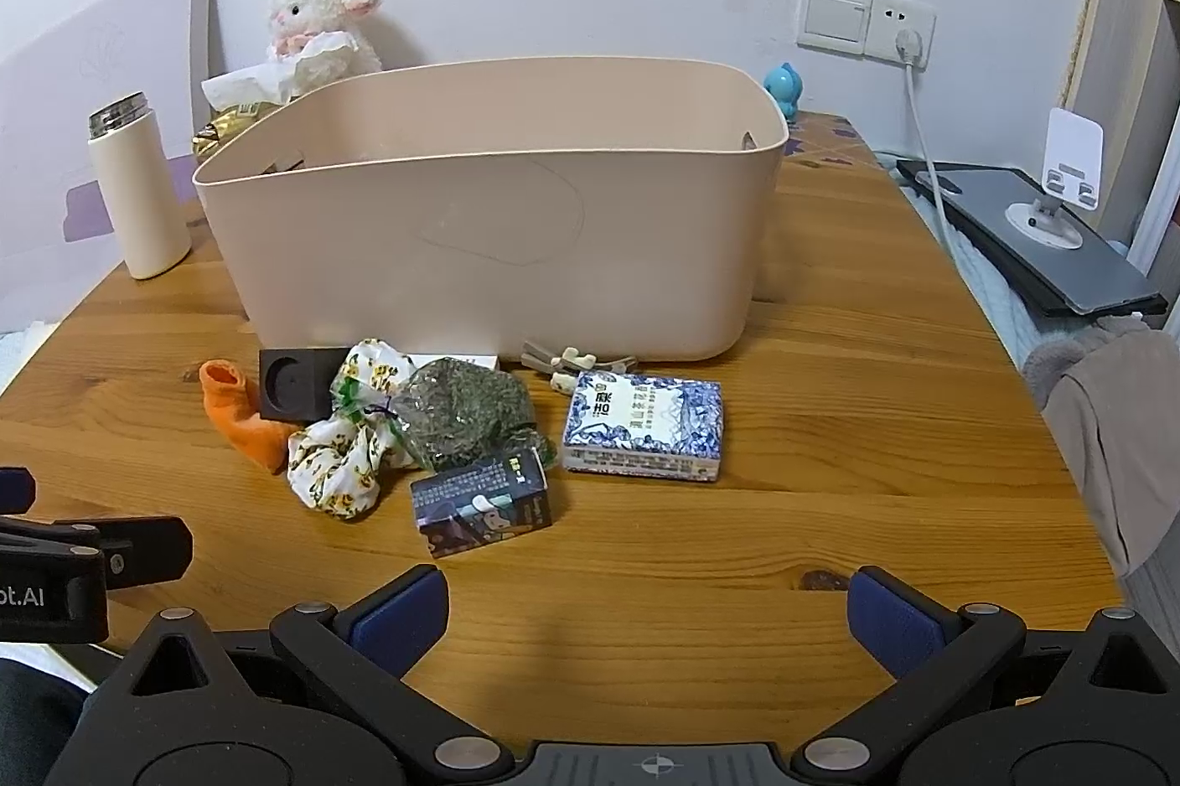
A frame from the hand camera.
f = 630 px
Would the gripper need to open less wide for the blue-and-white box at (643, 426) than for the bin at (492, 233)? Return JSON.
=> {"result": "yes"}
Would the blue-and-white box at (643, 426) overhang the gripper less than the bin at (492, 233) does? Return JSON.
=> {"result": "yes"}
